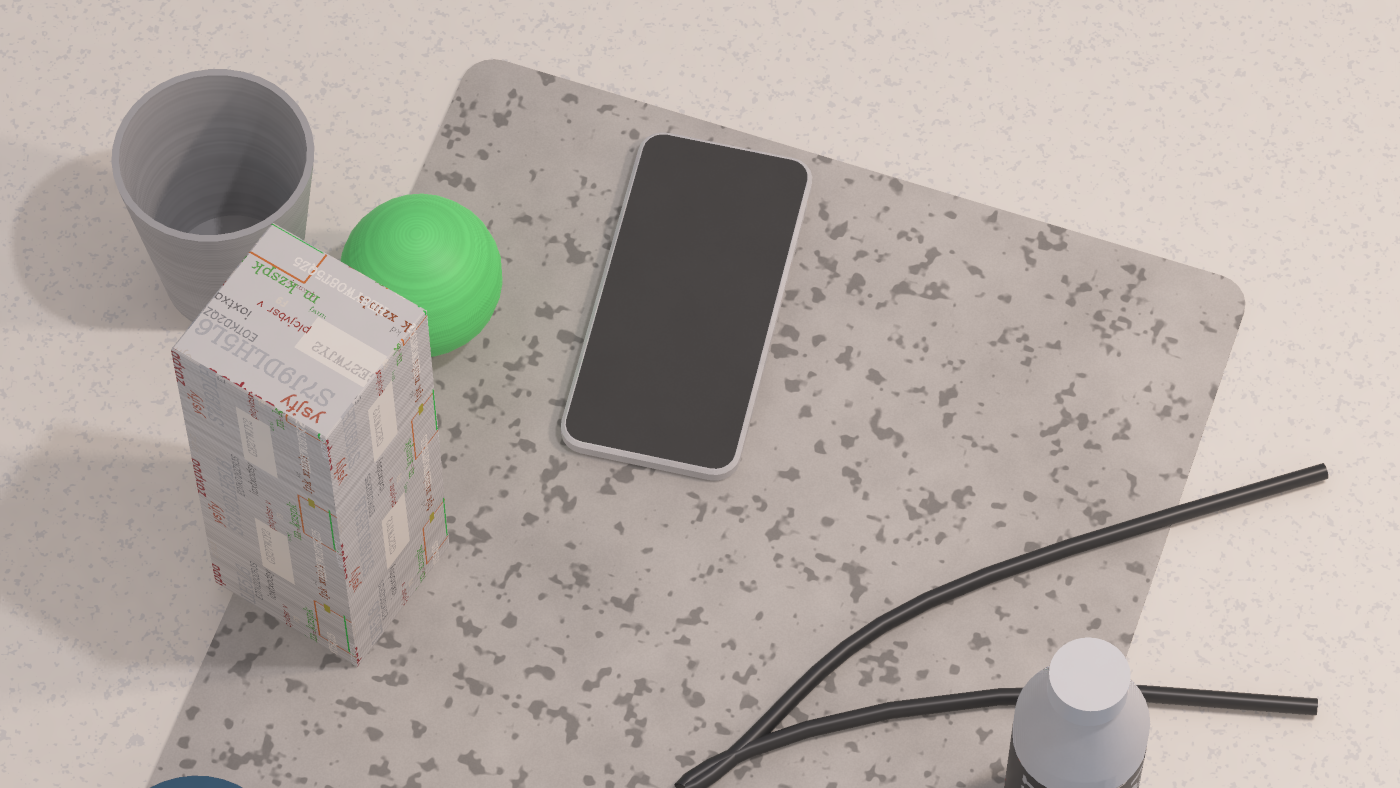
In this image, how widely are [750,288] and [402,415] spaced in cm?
23.0

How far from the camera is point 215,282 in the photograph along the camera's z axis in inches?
76.97

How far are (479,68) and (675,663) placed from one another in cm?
29.3

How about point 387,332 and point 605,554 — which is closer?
point 387,332

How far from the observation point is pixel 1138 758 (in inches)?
71.36

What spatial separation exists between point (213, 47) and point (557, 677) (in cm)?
33.4

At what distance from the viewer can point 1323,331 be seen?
2005 millimetres

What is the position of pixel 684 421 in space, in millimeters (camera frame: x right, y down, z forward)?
(-6, 11, 1973)

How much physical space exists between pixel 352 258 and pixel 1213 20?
1.294 feet

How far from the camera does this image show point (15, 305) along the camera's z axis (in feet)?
6.59

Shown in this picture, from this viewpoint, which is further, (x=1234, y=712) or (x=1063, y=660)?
(x=1234, y=712)

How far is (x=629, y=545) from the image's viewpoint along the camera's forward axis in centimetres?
195.5

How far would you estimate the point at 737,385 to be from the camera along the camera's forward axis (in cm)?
198.1

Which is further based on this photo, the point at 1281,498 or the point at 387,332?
the point at 1281,498

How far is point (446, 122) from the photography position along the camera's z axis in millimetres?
2052

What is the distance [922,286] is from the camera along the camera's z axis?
2013mm

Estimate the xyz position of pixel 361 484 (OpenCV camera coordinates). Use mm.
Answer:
(-127, 34, 1820)
